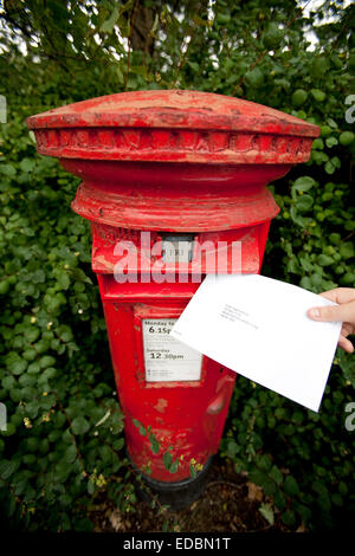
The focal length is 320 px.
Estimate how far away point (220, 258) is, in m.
0.749
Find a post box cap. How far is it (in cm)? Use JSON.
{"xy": [174, 130], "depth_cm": 53.5}
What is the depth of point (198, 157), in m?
0.553
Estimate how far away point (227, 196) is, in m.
0.675
